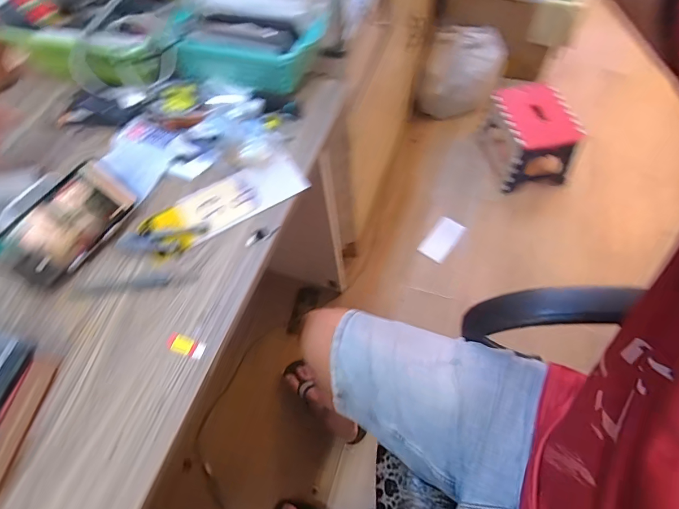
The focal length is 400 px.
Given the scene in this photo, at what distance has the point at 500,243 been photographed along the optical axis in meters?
1.40

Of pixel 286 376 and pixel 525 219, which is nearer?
pixel 286 376

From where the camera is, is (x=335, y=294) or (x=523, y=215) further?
(x=523, y=215)

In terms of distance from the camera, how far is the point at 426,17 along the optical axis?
1.23 meters

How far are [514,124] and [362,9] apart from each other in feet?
2.46

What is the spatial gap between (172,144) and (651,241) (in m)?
1.43

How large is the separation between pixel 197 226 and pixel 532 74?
5.143 feet

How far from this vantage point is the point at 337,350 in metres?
0.61

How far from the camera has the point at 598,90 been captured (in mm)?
1566

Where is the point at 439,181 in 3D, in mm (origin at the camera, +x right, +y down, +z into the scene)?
(353, -259, 1427)

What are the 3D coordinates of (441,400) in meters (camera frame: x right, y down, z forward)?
(0.138, 0.197, 0.545)

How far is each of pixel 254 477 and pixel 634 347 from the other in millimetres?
1012

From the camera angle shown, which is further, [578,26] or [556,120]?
[578,26]

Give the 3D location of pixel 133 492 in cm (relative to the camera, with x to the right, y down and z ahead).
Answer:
(-18.7, 21.7, 36.6)

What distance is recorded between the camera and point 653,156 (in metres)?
1.27

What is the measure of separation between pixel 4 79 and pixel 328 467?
3.702 feet

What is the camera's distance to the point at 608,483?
33.2 cm

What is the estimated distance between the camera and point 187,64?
0.61m

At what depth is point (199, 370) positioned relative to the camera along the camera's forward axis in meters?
0.43

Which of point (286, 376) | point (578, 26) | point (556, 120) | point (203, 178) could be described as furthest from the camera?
point (578, 26)

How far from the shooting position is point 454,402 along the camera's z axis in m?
0.54

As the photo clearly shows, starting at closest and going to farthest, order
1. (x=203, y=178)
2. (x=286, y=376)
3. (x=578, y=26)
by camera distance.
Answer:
(x=203, y=178) → (x=286, y=376) → (x=578, y=26)

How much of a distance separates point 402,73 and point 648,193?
874 mm
